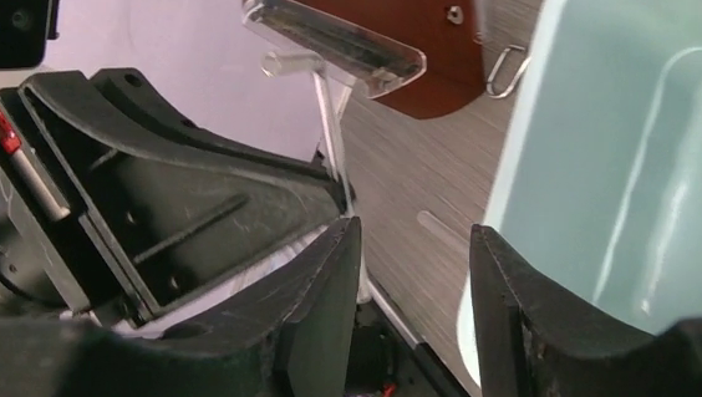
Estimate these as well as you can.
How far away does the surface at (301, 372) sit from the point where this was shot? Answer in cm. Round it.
About 8 cm.
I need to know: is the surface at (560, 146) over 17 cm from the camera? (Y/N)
Y
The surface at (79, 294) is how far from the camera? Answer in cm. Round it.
It's about 21 cm away.
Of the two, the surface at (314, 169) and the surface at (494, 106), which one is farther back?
The surface at (494, 106) is the farther one.
